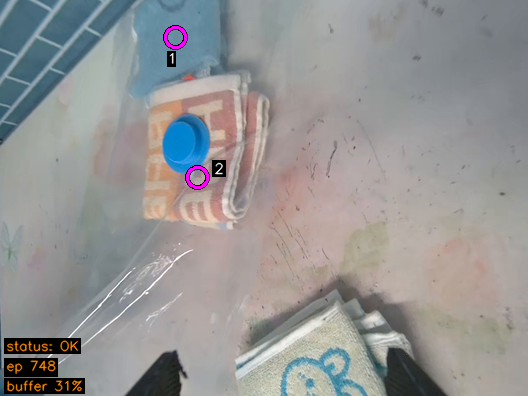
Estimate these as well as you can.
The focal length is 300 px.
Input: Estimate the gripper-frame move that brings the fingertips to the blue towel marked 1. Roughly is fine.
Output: left by 11cm, then up by 9cm, then forward by 30cm
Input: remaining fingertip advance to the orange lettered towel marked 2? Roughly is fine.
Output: 20cm
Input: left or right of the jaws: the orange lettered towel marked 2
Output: left
